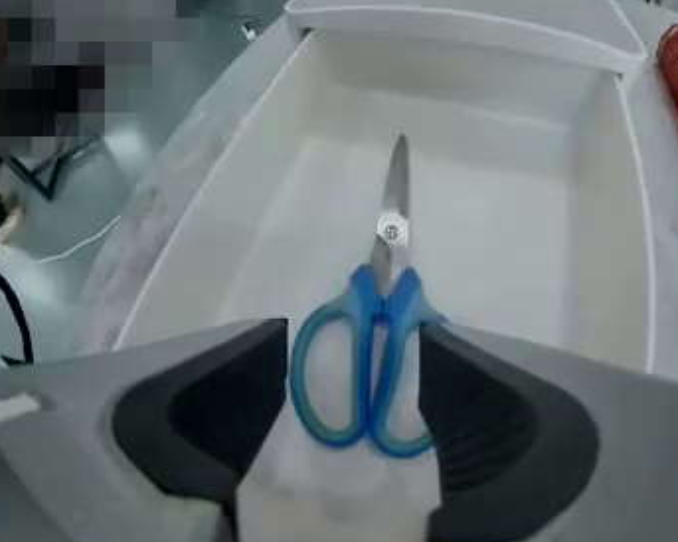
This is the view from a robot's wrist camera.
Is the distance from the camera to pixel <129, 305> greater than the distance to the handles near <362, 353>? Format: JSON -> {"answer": true}
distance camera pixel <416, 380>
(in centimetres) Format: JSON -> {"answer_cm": 13}
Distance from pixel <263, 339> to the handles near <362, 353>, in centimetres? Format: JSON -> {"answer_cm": 5}
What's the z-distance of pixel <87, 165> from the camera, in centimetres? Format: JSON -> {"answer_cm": 140}
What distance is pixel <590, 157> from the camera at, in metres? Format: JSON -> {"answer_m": 0.12}
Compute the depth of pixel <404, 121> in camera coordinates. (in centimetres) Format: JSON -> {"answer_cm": 16}
